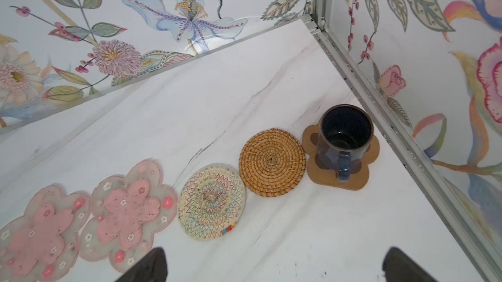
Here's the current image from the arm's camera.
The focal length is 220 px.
required lateral move for the small navy mug: right
gripper tip distance to the pale zigzag-stitched round coaster seen at (x=214, y=191) (centimetres): 26.2
left/right shift for the brown paw coaster seen at (x=321, y=174) (centimetres): 7.6 right
the small navy mug forward distance from tips along the gripper's axis (centimetres): 22.1
